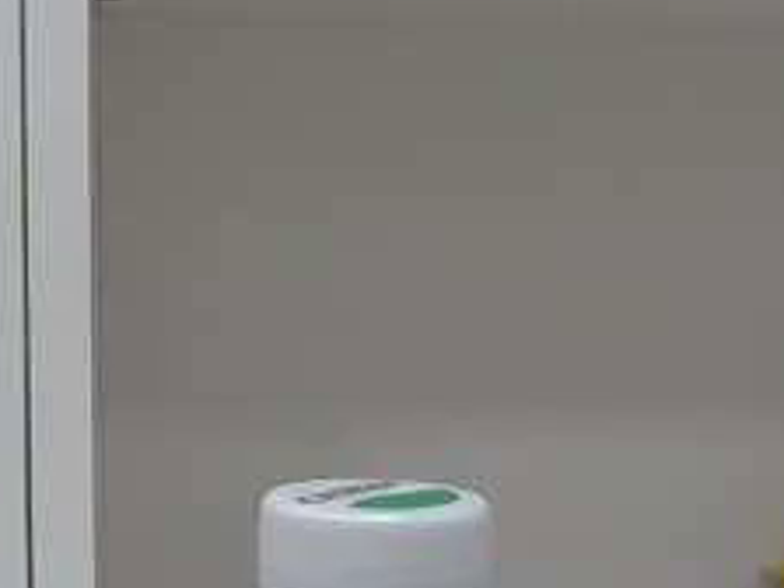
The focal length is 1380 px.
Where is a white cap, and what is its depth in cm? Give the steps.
Pixel: (372, 565)
Endpoints: (260, 567), (491, 567)
Apparent span = 491 - 260 = 231 px
True span ≈ 3.0 cm
Distance from the camera = focal length · true span / apparent span = 1380 · 3.0 / 231 = 17.9 cm
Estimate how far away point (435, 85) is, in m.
0.65
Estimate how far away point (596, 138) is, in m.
0.66
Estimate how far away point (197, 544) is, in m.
0.66
